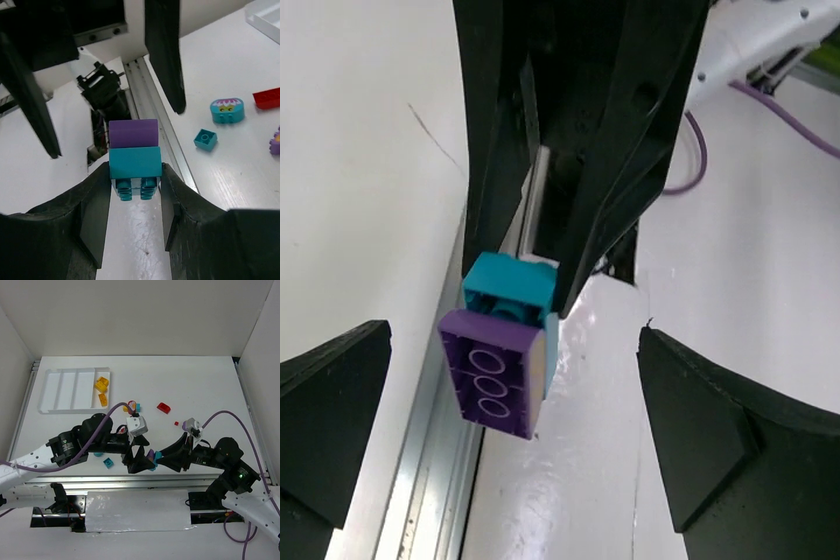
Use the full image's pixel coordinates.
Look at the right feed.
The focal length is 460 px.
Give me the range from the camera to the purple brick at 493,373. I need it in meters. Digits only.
0.164
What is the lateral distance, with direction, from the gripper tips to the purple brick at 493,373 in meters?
0.007 to the left
